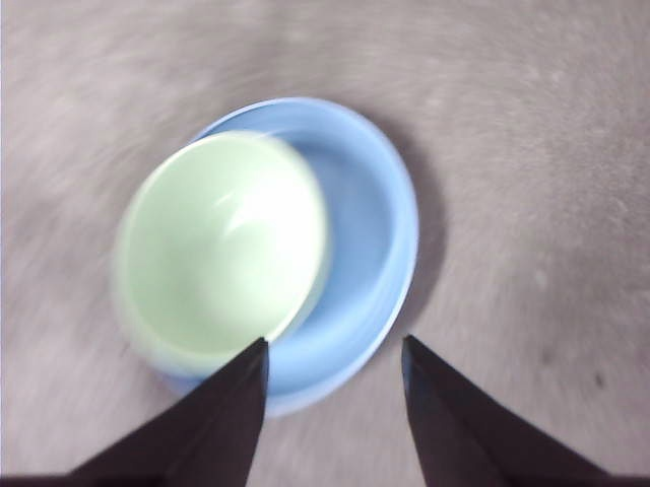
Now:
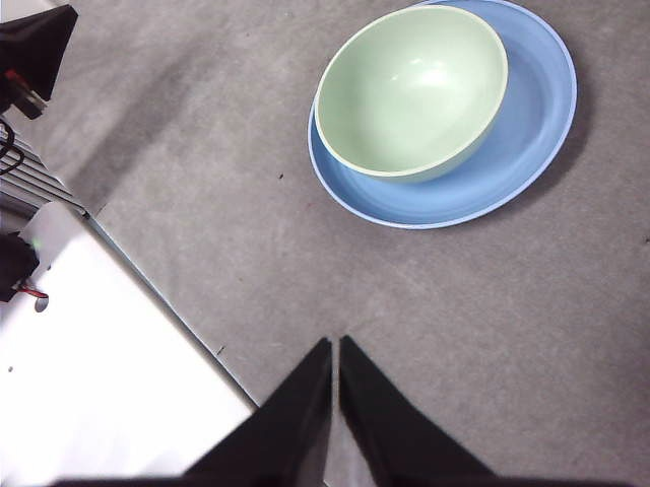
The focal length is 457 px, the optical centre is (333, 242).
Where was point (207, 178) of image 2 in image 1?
[45, 366]
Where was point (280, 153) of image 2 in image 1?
[120, 319]
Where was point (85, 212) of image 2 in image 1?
out of view
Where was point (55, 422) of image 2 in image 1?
out of view
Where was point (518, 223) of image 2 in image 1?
[395, 364]
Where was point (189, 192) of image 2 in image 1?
[28, 388]
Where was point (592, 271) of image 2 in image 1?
hidden
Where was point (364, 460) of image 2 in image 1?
on the gripper
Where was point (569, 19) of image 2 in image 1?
[394, 97]
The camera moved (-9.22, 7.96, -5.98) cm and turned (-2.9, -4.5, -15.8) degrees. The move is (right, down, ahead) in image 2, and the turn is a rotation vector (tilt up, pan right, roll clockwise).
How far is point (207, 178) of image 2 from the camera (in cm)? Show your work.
In image 1: (45, 366)
Lens distortion: small
Without the rotation = (45, 366) rotated by (2.9, 4.5, 15.8) degrees = (76, 263)
Shift in x = 76 - 207 = -131 px
Pixels from centre = 76 - 333 = -257 px
Depth = (focal length * move right - pixels from centre * move ahead) / shift = (457 * (-9.22) - (-257) * (-5.98)) / (-131) = (-4213.54 - 1536.86) / (-131) = -5750.4 / (-131) = 43.9 cm
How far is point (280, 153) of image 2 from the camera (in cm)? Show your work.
In image 1: (120, 319)
Lens distortion: small
Without the rotation = (120, 319) rotated by (2.9, 4.5, 15.8) degrees = (153, 240)
Shift in x = 153 - 280 = -127 px
Pixels from centre = 153 - 333 = -180 px
Depth = (focal length * move right - pixels from centre * move ahead) / shift = (457 * (-9.22) - (-180) * (-5.98)) / (-127) = (-4213.54 - 1076.4) / (-127) = -5289.94 / (-127) = 41.7 cm
